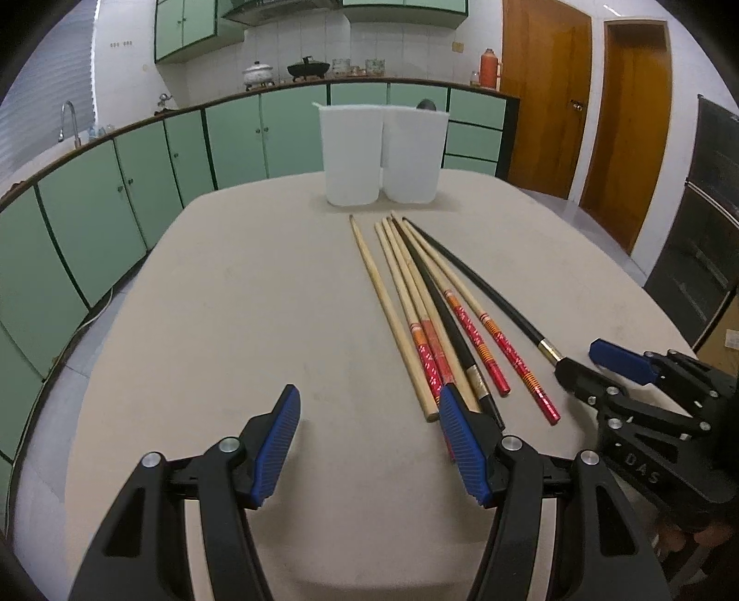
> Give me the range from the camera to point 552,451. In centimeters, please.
11.6
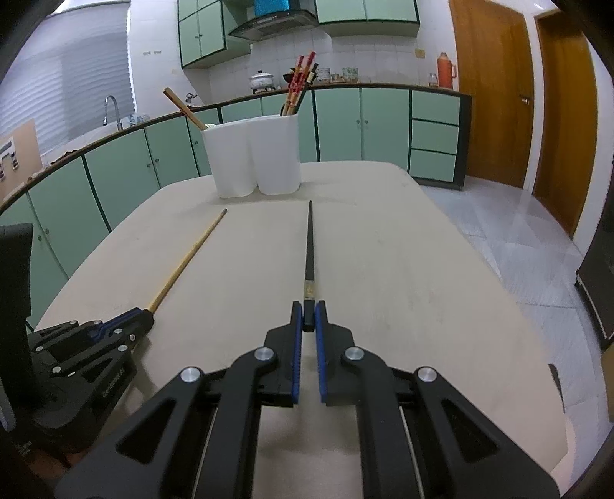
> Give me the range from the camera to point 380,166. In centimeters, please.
45.2
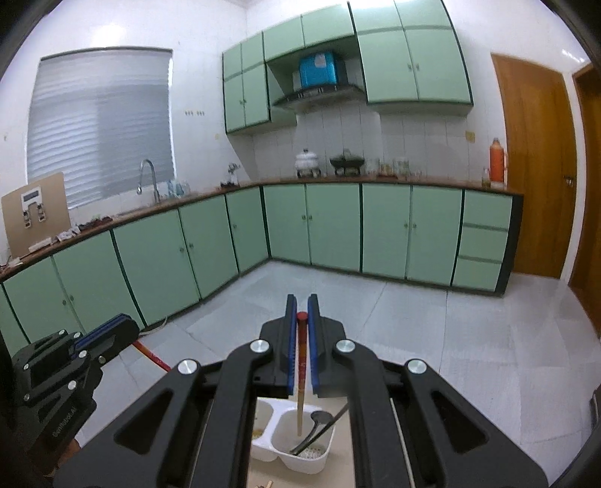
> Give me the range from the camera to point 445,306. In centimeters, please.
130.9
